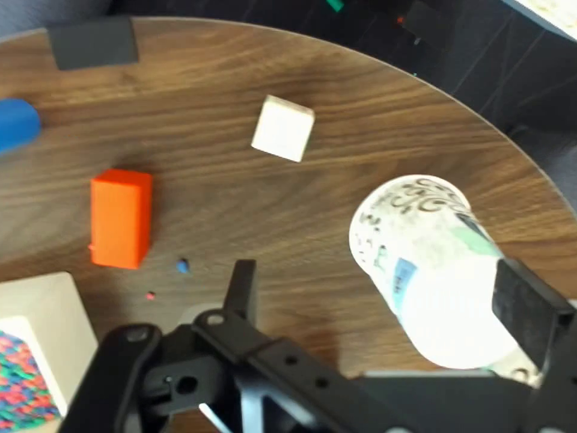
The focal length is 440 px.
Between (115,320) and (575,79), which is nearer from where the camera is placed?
(115,320)

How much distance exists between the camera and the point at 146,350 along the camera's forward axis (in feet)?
0.334

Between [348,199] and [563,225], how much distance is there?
0.530ft

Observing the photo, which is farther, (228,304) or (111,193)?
(111,193)

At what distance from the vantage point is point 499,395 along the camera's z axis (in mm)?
90

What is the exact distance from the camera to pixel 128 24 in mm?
269

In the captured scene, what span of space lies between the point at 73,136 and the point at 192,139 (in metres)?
0.078

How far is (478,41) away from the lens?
4.146ft

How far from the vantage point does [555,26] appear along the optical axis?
541mm

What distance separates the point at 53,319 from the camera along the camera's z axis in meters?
0.297

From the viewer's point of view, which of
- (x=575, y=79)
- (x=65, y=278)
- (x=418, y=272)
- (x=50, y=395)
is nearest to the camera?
(x=418, y=272)

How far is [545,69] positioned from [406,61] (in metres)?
0.414

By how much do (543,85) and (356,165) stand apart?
1279 millimetres

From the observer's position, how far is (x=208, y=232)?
0.322m

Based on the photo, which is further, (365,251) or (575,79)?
(575,79)

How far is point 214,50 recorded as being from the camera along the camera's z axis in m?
0.277

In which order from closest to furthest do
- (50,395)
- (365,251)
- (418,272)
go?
(418,272), (365,251), (50,395)

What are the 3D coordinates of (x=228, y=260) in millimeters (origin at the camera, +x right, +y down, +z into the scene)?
(-45, 33, 329)

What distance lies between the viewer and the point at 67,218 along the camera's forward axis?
31.5 centimetres

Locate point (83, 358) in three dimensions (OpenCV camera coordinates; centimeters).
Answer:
(-15.1, 10.5, 32.6)

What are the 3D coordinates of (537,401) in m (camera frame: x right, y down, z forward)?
(0.044, 0.033, 0.077)

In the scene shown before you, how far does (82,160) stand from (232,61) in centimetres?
12.2

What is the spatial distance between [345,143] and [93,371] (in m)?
0.235
